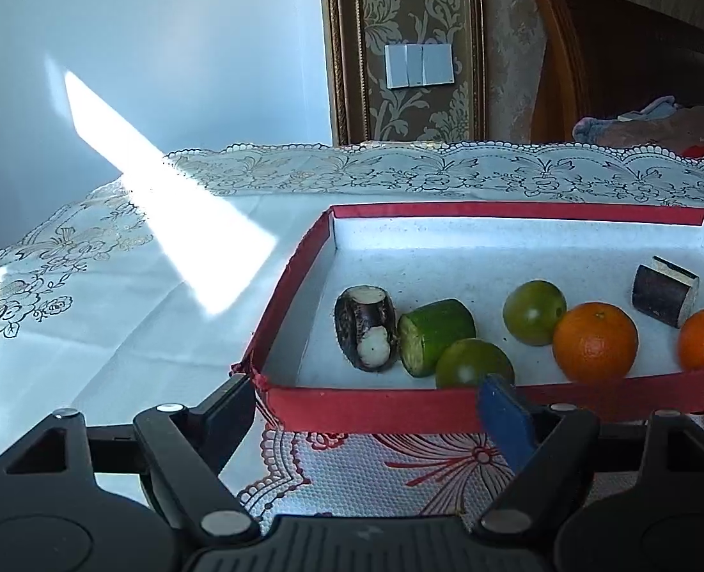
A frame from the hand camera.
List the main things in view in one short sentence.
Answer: A red-edged white box holds oranges, round green fruits and cut dark and green vegetable pieces on a patterned tablecloth, with white switches on the wall behind.
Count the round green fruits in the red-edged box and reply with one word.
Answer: Two
Range to the tablecloth at (52, 327)?
Answer: 0.284 metres.
How do the red tray at (373, 407) and the surface at (672, 363) compare, which is closer to the camera?
Answer: The red tray at (373, 407).
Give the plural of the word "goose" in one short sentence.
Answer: The plural of "goose" is "geese".
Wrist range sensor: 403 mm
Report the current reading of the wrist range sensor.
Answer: 403 mm
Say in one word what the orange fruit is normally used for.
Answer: Eating
